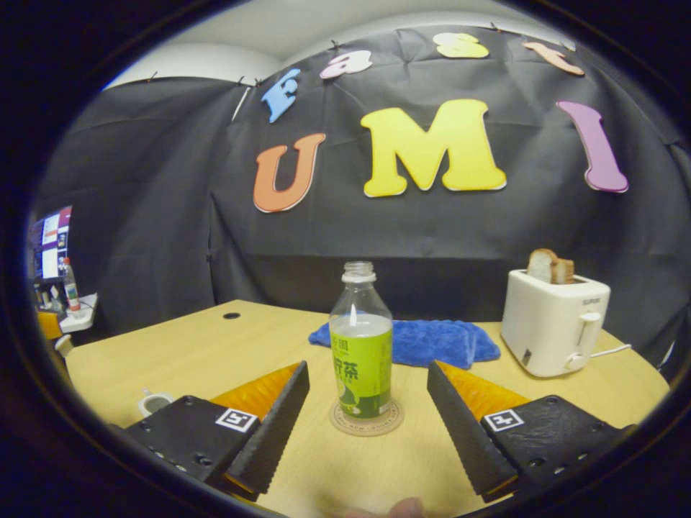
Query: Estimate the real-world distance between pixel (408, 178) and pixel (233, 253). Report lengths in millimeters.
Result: About 736 mm.
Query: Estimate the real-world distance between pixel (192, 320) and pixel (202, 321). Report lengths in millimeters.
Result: About 44 mm.
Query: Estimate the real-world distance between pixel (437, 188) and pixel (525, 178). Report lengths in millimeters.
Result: About 205 mm.
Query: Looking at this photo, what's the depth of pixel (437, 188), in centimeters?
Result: About 46.1 cm.
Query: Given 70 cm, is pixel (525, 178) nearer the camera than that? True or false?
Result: True.
